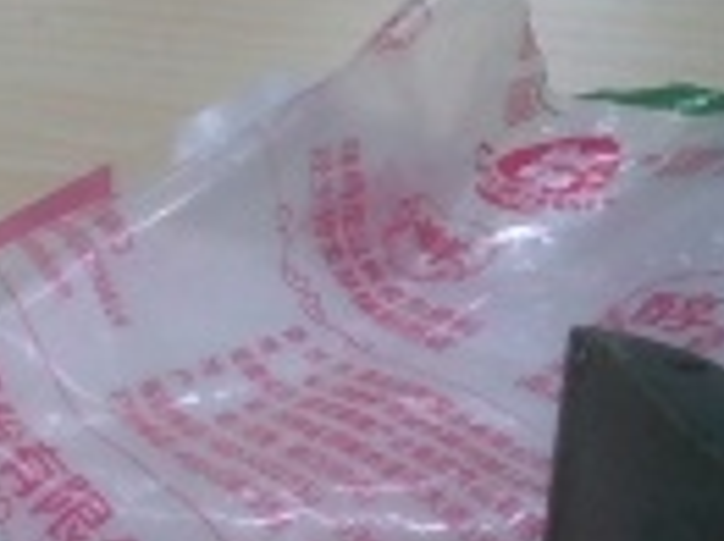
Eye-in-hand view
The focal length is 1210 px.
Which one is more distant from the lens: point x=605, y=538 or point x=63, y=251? point x=63, y=251
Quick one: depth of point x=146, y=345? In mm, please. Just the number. 159
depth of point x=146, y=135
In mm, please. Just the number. 284
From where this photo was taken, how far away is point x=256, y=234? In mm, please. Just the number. 178
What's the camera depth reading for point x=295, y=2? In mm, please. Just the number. 328
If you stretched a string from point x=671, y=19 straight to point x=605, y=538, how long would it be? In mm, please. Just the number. 244
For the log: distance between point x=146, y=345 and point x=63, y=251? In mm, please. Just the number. 19
